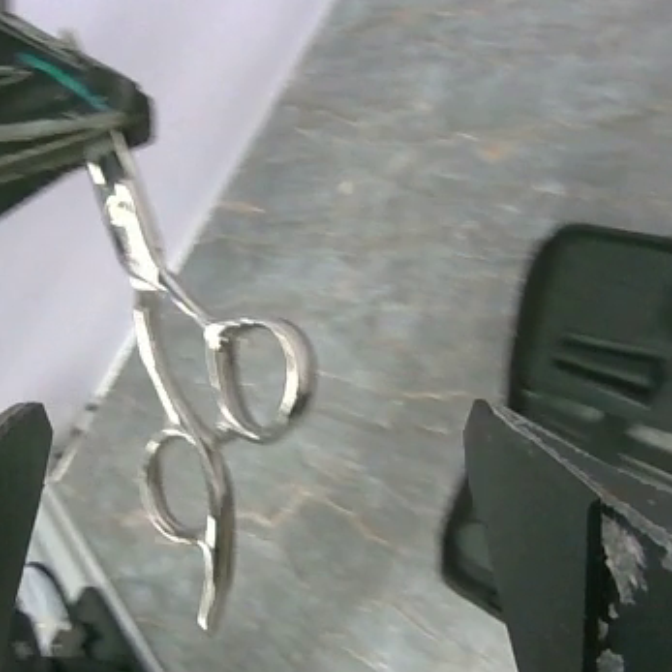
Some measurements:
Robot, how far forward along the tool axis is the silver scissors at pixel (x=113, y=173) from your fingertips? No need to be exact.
approximately 3 in
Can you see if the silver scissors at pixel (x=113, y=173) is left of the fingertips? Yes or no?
yes
